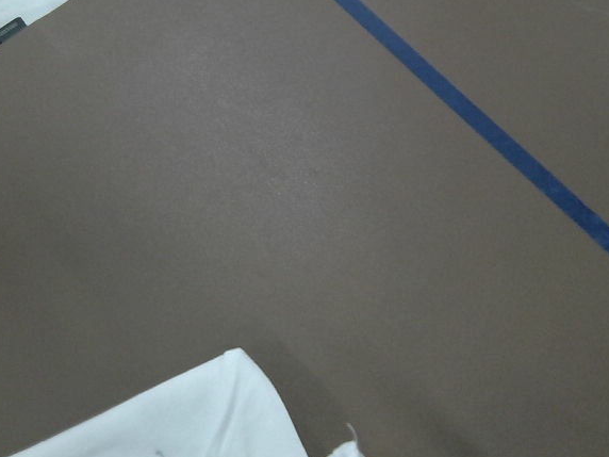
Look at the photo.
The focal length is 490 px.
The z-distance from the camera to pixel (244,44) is 266 mm.
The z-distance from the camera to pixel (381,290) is 218 mm.
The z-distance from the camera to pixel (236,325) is 218 mm.
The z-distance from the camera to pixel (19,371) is 218 mm.
